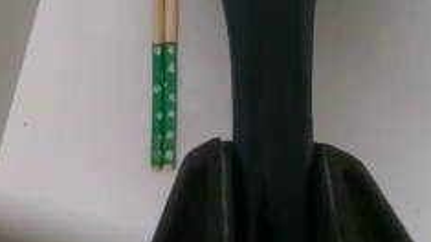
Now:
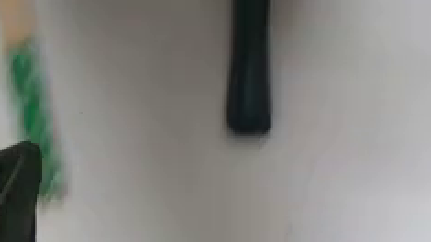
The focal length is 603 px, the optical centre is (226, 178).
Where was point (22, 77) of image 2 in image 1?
[162, 70]
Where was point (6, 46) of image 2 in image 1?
[155, 42]
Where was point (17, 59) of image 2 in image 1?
[161, 56]
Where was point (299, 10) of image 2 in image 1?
[389, 55]
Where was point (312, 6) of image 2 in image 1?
[400, 54]
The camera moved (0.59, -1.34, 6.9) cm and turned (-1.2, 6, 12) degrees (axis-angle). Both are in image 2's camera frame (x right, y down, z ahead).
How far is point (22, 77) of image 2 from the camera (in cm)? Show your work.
In image 1: (162, 70)
Lens distortion: small
With the camera's turn undone = (162, 70) rotated by (1.2, -6, -12) degrees = (74, 78)
Parallax in x = 74 − 22 = 52 px
Pixels from centre = 74 − 226 = -152 px
Depth = (focal length × move right − pixels from centre × move ahead) / parallax = (603 × 0.59 − (-152) × 6.9) / 52 = (355.77 − (-1048.8)) / 52 = 1404.57 / 52 = 27.0 cm
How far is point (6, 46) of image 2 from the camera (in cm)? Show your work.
In image 1: (155, 42)
Lens distortion: small
With the camera's turn undone = (155, 42) rotated by (1.2, -6, -12) degrees = (61, 51)
Parallax in x = 61 − 6 = 55 px
Pixels from centre = 61 − 226 = -165 px
Depth = (focal length × move right − pixels from centre × move ahead) / parallax = (603 × 0.59 − (-165) × 6.9) / 55 = (355.77 − (-1138.5)) / 55 = 1494.27 / 55 = 27.2 cm
